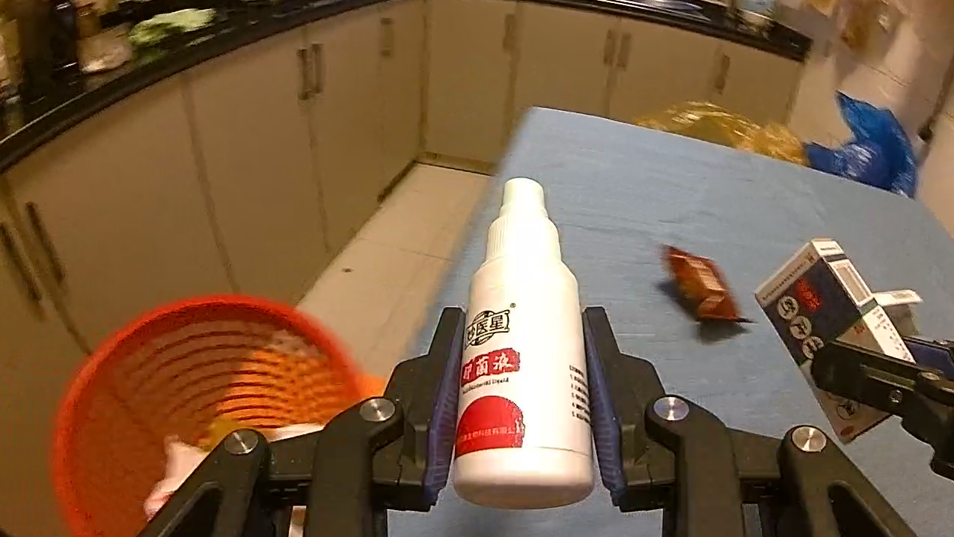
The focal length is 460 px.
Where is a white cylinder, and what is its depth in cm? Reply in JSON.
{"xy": [521, 448], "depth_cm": 7.8}
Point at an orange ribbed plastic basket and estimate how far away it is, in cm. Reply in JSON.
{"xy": [259, 364], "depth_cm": 26.2}
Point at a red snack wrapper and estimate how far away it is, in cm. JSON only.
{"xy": [699, 279], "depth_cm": 30.6}
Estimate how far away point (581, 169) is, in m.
0.489
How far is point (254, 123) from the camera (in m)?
0.847
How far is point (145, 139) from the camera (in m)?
0.556
